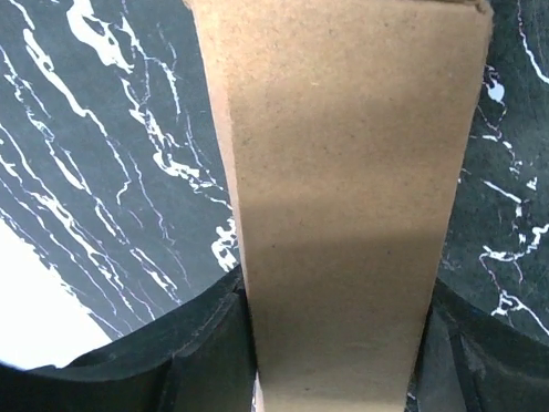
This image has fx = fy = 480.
Q1. How far back from the lens is the point at [462, 145]?
A1. 7.9 centimetres

Q2. How long would a straight line from the point at [302, 259] to the point at [218, 37] be?
A2. 4.8 centimetres

Q3. Please give distance of the point at [316, 86] from the point at [519, 276].
A3. 17.8 centimetres

Q4. dist the point at [462, 145] to the point at [433, 323]?
A4. 4.0 centimetres

Q5. Are the camera and the point at [218, 37] separated by more than 6 centimetres?
A5. Yes

Q6. what depth is the point at [302, 259] at
A6. 10.2 centimetres

